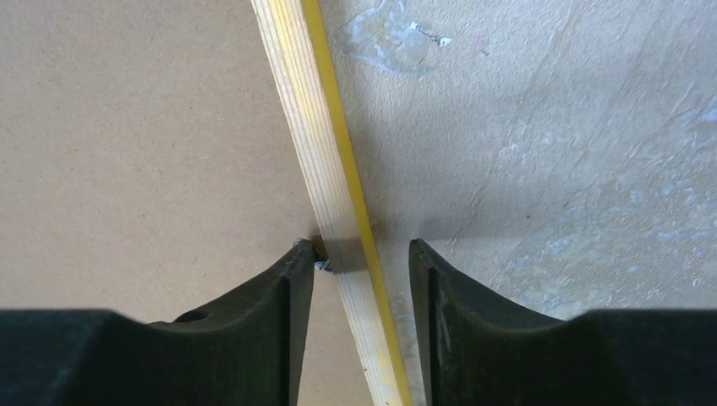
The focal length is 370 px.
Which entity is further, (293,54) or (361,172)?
(361,172)

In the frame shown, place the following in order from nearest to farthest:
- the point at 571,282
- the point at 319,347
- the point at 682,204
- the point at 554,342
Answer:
1. the point at 554,342
2. the point at 682,204
3. the point at 571,282
4. the point at 319,347

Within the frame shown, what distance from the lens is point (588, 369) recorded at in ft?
0.12

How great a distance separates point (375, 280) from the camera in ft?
0.53

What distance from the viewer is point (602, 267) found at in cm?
15.4

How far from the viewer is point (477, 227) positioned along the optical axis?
0.498 feet

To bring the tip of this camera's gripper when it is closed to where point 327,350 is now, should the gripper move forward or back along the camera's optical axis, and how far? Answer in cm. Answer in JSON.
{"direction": "forward", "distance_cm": 4.2}

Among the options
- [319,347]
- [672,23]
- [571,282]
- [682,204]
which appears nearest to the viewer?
[672,23]

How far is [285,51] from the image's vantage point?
0.12 m

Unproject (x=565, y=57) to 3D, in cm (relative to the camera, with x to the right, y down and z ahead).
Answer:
(6.5, -5.0, 11.8)

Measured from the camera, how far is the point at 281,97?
0.416 feet

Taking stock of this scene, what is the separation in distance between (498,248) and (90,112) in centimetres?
17.5

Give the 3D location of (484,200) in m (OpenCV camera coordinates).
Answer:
(0.047, -0.003, 0.146)

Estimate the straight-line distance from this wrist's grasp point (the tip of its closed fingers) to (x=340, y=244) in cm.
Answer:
0.9

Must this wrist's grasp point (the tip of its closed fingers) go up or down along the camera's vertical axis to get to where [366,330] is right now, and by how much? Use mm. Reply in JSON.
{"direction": "down", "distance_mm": 41}

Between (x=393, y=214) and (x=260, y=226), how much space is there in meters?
0.06

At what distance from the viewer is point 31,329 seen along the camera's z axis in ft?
0.11

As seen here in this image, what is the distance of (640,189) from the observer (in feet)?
0.45

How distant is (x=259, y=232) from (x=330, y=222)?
37 mm

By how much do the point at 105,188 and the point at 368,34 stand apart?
0.13 meters

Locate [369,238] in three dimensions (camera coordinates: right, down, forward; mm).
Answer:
(2, 12, 154)

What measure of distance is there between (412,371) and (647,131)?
15.3 cm

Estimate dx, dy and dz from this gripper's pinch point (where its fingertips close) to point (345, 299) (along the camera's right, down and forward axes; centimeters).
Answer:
(-0.7, 2.5, 1.5)

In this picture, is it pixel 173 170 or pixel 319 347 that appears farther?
pixel 319 347

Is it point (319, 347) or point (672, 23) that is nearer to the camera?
point (672, 23)

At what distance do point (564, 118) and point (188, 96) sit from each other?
13.6 cm

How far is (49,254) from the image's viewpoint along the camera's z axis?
0.603 ft
